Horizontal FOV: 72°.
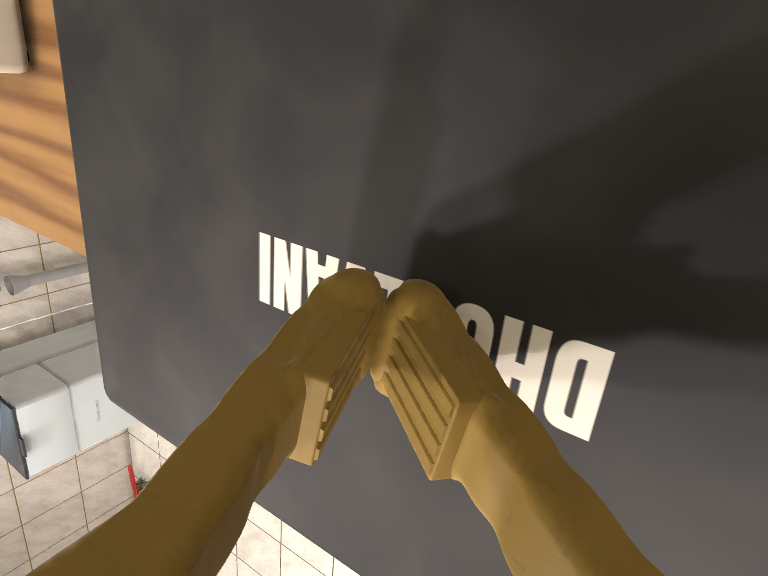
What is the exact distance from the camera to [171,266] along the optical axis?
19.5 cm

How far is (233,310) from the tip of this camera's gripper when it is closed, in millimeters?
67

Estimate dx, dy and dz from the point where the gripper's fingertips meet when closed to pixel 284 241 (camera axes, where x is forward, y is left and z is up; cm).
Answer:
(2.2, 2.8, 2.2)

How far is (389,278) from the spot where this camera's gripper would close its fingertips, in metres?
0.01

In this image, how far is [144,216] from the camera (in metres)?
0.20

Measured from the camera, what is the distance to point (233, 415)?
0.08 meters

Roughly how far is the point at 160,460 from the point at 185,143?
262.1 cm

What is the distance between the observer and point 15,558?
227.2 cm

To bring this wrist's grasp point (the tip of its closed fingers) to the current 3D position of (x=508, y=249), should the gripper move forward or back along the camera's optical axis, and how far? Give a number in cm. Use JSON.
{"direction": "back", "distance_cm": 1.8}

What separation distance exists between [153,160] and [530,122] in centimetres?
13.4

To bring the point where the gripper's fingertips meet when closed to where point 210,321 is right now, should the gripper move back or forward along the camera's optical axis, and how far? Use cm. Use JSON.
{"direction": "forward", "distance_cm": 5.5}

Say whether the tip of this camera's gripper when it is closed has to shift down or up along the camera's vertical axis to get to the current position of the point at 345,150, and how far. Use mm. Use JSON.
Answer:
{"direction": "up", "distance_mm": 43}

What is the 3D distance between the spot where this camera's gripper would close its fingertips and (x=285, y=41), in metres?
0.08

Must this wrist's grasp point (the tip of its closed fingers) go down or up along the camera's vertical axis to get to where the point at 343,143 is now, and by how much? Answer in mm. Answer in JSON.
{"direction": "up", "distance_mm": 45}

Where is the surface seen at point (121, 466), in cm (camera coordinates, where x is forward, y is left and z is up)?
(259.2, 128.0, -87.0)

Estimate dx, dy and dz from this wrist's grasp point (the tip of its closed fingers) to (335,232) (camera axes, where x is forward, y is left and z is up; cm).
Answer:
(1.0, 1.1, 2.4)

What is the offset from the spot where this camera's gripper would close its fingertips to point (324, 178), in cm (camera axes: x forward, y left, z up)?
(0.7, 1.4, 3.8)

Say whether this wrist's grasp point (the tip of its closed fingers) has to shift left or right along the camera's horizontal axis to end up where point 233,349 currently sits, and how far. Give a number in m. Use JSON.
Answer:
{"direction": "left", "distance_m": 0.051}

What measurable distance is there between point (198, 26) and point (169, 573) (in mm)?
146

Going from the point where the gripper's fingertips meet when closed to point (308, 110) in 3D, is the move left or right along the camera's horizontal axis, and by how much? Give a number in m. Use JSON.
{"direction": "left", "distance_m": 0.018}
